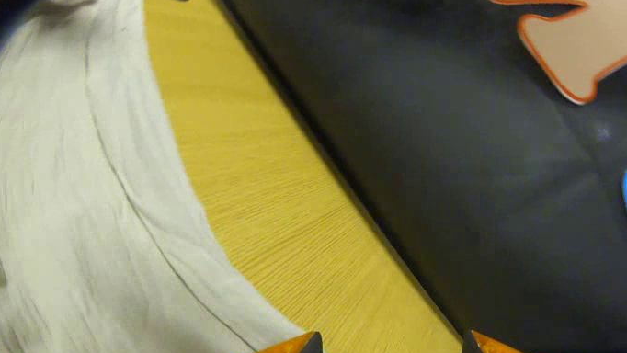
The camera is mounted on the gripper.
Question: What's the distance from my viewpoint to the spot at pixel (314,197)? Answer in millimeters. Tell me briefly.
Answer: It's 383 mm away.

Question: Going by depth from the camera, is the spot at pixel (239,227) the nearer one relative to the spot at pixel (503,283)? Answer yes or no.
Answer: Yes.

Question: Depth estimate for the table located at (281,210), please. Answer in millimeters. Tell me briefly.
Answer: Around 320 mm.

